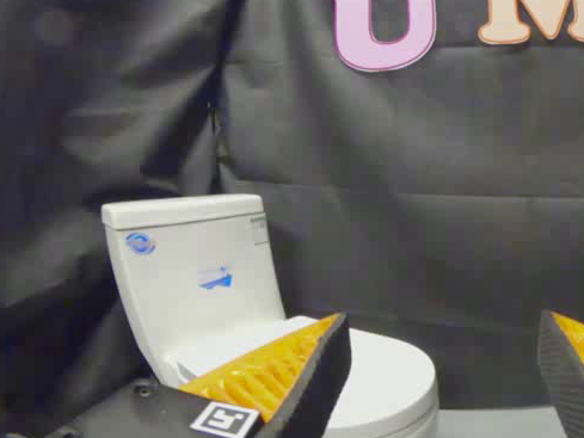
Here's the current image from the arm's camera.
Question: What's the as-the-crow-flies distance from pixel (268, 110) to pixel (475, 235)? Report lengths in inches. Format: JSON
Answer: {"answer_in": 24.8}

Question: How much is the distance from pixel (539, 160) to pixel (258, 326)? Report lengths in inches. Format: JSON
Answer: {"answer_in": 28.3}

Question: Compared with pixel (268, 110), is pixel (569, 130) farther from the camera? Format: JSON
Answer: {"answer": false}

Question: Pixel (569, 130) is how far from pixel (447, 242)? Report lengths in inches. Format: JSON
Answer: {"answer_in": 15.1}

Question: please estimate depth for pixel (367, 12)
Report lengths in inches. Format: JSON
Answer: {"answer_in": 31.5}

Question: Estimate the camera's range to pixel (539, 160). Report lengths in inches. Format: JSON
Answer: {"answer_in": 25.9}

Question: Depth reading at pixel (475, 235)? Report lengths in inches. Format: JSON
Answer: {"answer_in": 29.9}

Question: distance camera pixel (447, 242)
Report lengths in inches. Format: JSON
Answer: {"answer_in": 31.5}

